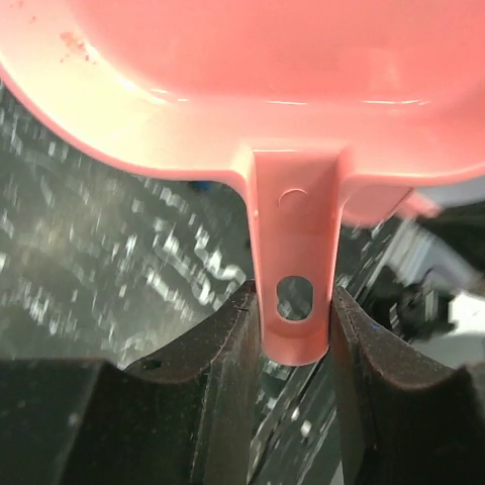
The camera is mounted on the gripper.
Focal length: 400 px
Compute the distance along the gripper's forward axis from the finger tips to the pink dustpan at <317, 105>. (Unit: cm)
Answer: 2.9 centimeters
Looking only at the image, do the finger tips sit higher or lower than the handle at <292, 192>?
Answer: lower
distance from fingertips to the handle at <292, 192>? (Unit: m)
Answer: 0.047 meters
